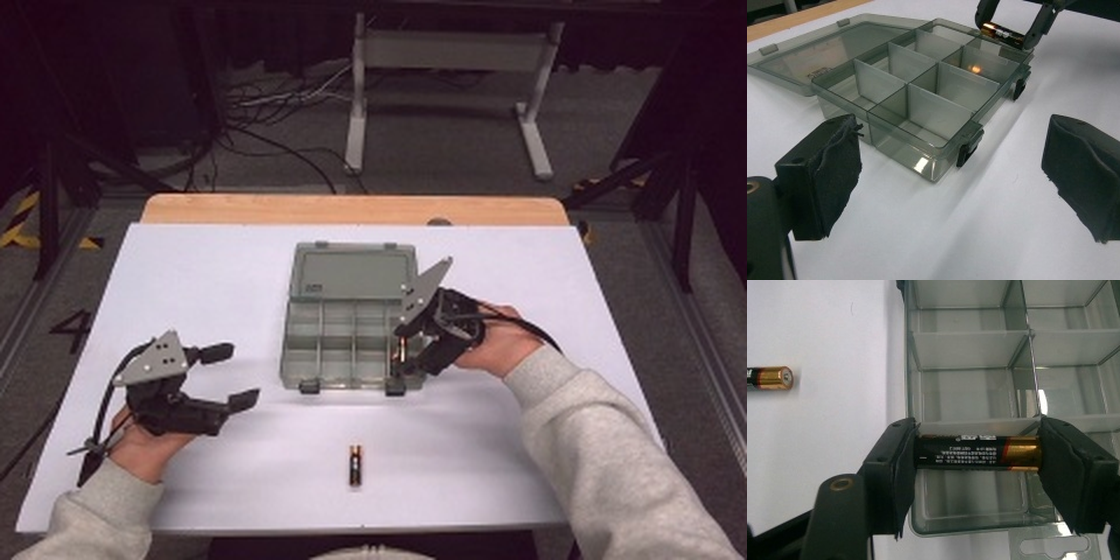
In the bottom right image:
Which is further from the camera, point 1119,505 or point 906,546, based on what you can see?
point 906,546

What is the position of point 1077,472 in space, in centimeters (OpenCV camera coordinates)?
(3.8, 1.4, 6.4)

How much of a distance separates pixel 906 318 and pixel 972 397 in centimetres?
6.4

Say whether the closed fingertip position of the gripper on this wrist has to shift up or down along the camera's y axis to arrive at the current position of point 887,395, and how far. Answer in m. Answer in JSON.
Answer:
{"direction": "up", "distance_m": 0.023}

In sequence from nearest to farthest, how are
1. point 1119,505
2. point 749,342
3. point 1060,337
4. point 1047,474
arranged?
point 1119,505, point 1047,474, point 1060,337, point 749,342

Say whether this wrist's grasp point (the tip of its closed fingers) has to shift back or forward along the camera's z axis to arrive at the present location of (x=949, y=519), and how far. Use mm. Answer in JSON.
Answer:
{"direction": "forward", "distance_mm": 37}

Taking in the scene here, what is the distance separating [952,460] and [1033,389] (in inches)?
2.87

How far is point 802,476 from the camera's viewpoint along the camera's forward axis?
160 mm

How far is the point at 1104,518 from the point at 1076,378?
0.418ft

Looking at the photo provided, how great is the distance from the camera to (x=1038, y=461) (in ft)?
0.27

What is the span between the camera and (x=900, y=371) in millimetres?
175

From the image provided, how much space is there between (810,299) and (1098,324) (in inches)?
8.34

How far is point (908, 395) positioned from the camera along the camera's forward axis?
0.11 meters

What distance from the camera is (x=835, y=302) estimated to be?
7.53 inches

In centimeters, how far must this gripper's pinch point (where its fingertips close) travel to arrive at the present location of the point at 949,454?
3.2

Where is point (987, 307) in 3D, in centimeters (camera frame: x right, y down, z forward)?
(4.0, -8.2, 18.2)

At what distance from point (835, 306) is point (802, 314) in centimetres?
2.4

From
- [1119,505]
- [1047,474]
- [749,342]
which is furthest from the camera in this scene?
[749,342]

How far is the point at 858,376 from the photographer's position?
176 millimetres

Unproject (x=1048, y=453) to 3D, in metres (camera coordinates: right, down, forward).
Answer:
(0.037, 0.011, 0.078)

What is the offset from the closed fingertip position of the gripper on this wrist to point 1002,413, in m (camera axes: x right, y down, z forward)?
(0.027, -0.011, 0.052)

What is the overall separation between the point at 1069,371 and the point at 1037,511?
0.10 metres

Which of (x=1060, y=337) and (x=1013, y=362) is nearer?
(x=1060, y=337)

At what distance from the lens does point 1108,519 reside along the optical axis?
0.06 m

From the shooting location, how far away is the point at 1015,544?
0.364 ft

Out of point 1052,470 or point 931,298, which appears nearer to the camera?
point 1052,470

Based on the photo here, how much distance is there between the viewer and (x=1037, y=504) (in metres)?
0.14
